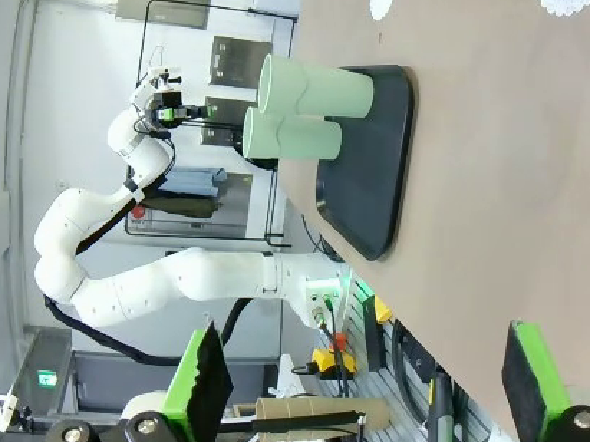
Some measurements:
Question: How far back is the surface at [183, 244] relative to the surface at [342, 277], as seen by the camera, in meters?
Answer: Approx. 3.39 meters

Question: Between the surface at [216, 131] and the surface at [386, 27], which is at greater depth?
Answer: The surface at [216, 131]

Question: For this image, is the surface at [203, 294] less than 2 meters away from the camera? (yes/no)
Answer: Yes

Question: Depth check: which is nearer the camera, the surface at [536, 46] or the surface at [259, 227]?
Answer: The surface at [536, 46]

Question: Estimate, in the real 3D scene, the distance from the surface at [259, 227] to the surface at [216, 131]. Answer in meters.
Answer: Approx. 0.94 meters

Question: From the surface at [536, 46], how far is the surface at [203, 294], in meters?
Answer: Approx. 0.88 meters

